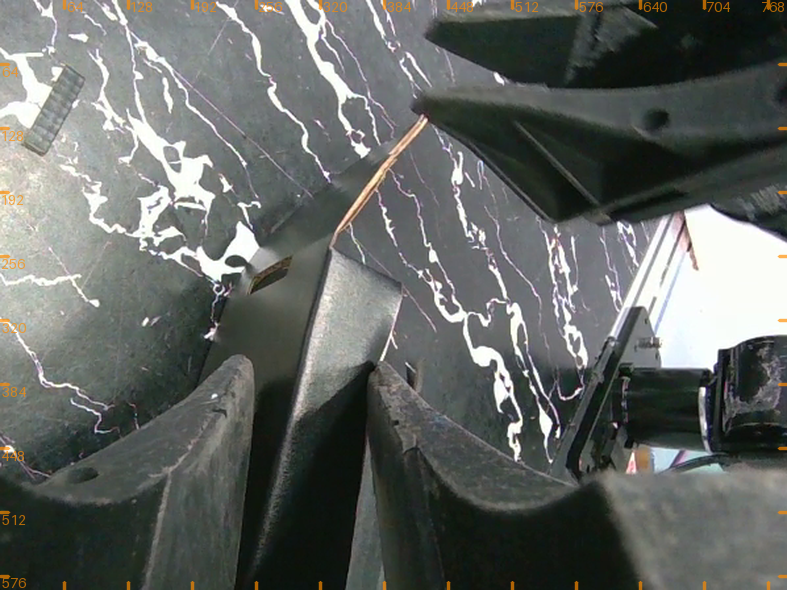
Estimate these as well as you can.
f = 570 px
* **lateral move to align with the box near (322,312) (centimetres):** 0.4 right
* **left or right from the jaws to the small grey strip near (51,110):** left
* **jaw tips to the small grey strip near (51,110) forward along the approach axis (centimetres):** 7.0
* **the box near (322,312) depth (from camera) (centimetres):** 13.8
